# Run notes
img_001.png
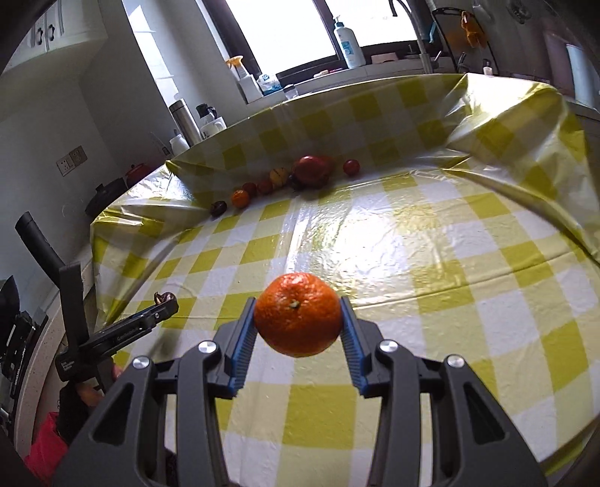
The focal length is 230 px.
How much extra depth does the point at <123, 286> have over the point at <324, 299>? It's 0.288m deeper.
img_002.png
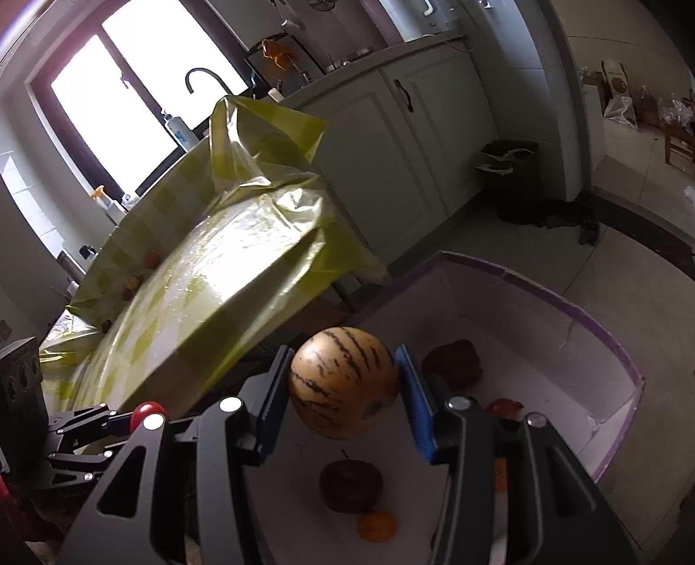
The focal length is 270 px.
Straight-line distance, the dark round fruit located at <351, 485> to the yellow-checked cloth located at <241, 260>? Approximately 0.234m.
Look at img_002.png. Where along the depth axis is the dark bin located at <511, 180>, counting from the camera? The dark bin located at <511, 180> sits about 0.807m away.
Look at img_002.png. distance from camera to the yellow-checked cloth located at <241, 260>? I'd estimate 0.214m.
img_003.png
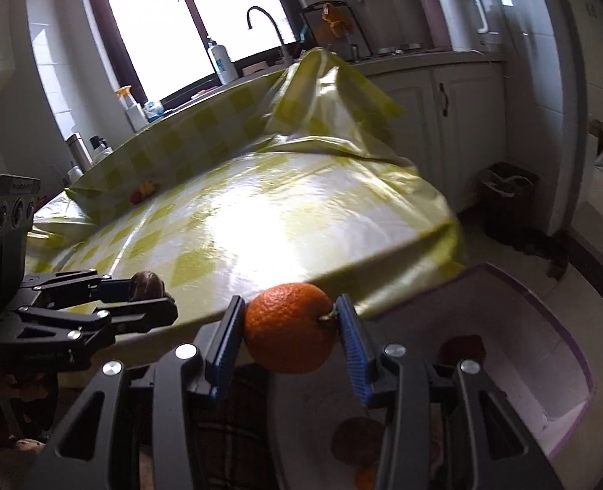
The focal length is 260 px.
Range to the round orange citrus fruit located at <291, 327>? Estimated at 0.097m.
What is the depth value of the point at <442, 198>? Maybe 0.208m.
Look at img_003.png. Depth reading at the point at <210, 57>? That's 0.985m.
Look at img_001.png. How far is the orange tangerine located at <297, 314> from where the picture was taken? Around 0.093m.
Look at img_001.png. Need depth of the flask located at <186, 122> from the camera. 0.659m from the camera.
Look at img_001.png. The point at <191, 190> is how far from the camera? The camera is 0.557m from the point at <191, 190>.
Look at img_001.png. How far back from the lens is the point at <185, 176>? 0.564m.
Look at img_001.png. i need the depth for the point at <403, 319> The point at <403, 319> sits about 0.182m away.
